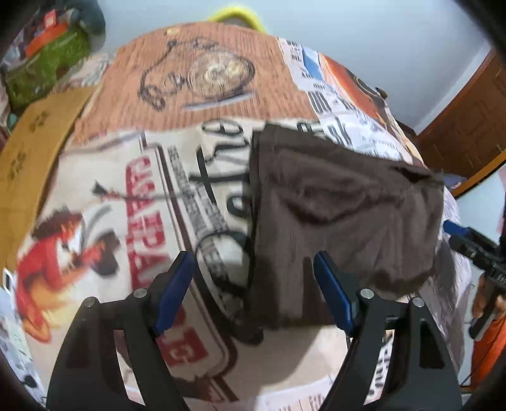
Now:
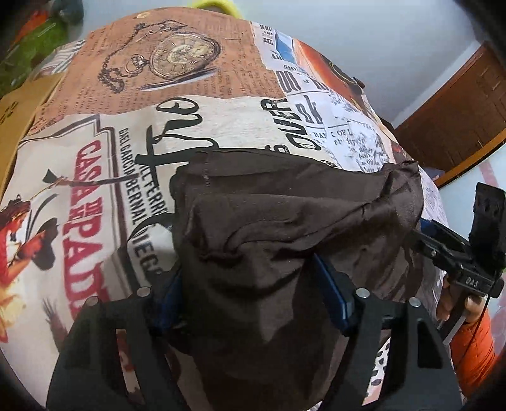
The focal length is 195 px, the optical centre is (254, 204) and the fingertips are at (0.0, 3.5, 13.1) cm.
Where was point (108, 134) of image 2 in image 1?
[156, 151]
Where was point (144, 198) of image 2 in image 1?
[203, 215]
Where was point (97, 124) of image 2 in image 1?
[143, 141]
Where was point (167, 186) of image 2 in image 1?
[225, 206]
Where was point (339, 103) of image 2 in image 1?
[366, 124]
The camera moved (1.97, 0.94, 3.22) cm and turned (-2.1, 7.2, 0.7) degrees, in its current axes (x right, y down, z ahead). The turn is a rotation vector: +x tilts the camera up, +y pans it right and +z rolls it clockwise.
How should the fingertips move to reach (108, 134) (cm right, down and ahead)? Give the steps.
Match in image 1: (156, 151)
Lens distortion: too large to triangulate
Estimated depth ≈ 18.3 cm
Right of the camera ≈ -18.3 cm
Down from the camera ≈ -8.8 cm
From the fingertips = (right, down, depth) − fingertips = (-18.3, -8.8, 18.3) − (0.0, 3.5, 13.1) = (-18.3, -12.3, 5.2) cm
Between the fingers? no
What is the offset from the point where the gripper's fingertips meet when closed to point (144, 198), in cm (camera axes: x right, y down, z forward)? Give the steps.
Match in image 1: (203, 215)
Lens distortion: too large to triangulate
Estimated depth ≈ 14.3 cm
Right of the camera ≈ -9.1 cm
Down from the camera ≈ -0.5 cm
From the fingertips = (right, down, depth) − fingertips = (-9.1, -0.5, 14.3) − (0.0, 3.5, 13.1) = (-9.1, -4.0, 1.2) cm
Between the fingers? no
